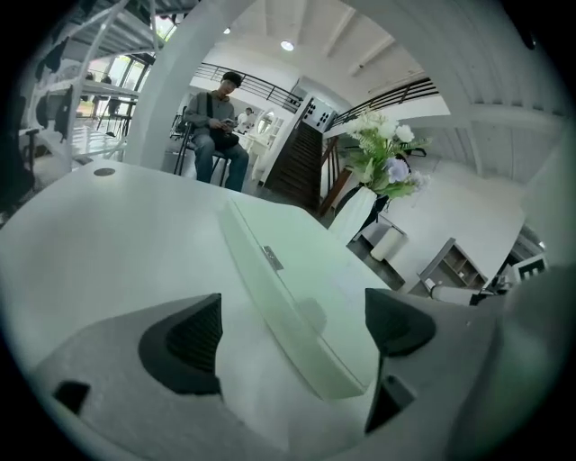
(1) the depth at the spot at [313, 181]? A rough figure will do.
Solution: ~342 cm.
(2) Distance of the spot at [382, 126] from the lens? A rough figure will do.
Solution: ~21 cm.
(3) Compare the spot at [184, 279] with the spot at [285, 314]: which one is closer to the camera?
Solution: The spot at [184, 279].
